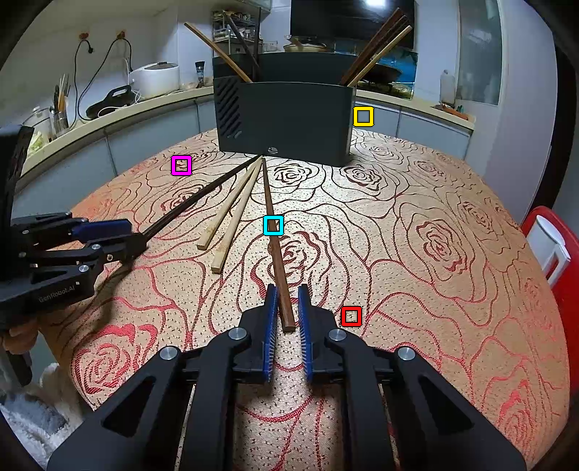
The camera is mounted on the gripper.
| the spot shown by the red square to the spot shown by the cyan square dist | 98 mm |
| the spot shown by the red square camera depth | 122 mm |
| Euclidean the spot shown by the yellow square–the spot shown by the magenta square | 956 mm |
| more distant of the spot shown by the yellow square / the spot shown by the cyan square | The spot shown by the yellow square |
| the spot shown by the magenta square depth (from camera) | 301 mm |
